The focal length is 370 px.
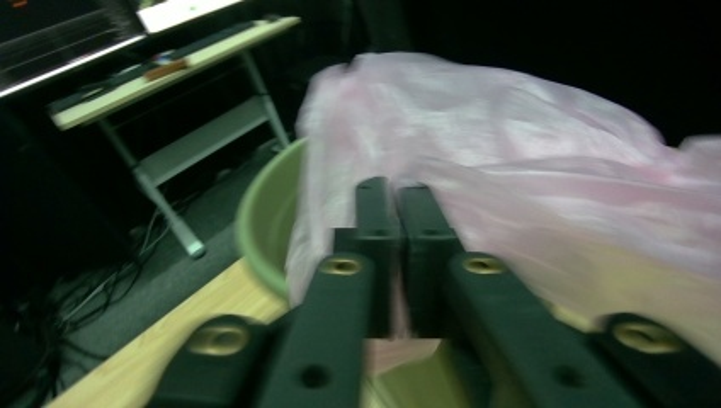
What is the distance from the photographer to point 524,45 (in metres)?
1.104

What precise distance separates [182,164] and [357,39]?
1099 mm

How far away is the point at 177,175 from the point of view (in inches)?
79.31

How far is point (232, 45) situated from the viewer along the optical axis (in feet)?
4.953

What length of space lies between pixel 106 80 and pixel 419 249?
1.725 metres

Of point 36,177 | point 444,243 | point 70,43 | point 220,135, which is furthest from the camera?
point 220,135

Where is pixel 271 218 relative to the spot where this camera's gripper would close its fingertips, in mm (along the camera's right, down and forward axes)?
(-75, 3, 157)

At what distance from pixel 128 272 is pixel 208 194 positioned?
580 millimetres

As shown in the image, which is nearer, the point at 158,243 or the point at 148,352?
the point at 148,352

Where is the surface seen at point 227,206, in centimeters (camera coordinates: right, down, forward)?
(-70.1, 1.2, 193.5)

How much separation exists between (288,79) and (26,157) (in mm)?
1186

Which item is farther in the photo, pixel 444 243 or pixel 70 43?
pixel 70 43

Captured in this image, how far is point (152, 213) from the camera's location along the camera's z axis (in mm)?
1895

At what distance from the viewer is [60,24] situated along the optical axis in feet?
4.577

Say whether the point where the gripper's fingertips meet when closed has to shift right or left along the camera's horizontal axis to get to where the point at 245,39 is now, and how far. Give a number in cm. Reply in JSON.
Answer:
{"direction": "left", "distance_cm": 49.0}

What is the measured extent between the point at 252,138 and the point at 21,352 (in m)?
1.454

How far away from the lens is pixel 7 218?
1.369 meters

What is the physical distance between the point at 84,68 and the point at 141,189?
56.0 centimetres

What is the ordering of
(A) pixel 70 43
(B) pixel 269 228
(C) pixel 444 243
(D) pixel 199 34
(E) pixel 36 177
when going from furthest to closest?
(D) pixel 199 34
(A) pixel 70 43
(E) pixel 36 177
(B) pixel 269 228
(C) pixel 444 243

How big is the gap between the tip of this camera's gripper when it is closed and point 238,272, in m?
0.436

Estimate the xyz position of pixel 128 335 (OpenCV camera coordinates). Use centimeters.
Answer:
(-88.1, 49.9, 138.9)

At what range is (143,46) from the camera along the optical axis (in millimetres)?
1607

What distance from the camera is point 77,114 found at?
1.233m

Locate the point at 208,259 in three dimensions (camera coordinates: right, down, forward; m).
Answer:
(-0.674, 0.243, 1.629)

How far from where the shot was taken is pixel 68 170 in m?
1.331

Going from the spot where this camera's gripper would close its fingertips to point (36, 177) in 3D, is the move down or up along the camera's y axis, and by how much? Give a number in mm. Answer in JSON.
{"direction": "up", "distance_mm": 100}
